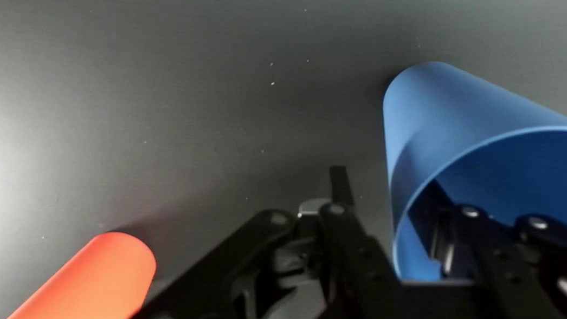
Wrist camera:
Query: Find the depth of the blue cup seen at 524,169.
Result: 19.4 cm
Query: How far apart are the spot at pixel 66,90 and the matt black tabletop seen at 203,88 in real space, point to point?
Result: 9.8 cm
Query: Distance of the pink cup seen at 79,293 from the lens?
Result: 27.5 cm
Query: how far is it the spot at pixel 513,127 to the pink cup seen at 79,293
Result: 27.7 cm
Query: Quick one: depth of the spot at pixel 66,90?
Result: 28.9 cm
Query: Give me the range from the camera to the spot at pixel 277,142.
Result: 29.2 cm
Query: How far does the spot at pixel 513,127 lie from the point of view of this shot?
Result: 11.4 cm
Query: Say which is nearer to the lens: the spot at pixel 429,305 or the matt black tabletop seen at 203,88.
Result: The spot at pixel 429,305
